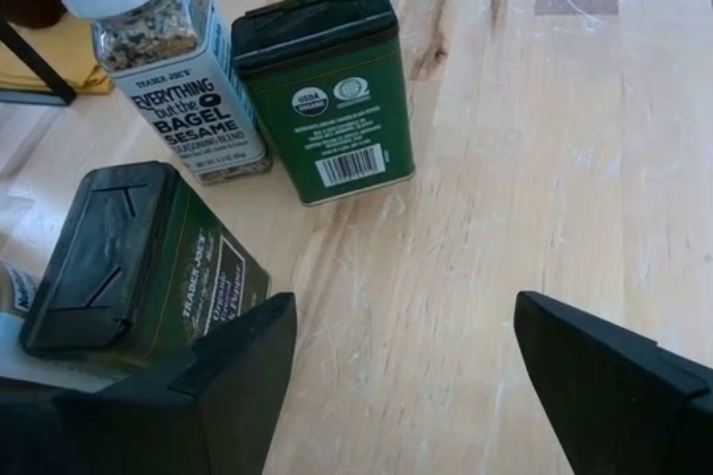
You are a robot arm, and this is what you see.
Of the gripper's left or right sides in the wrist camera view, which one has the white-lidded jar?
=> left
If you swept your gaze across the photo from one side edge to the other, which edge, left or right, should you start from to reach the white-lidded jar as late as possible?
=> right
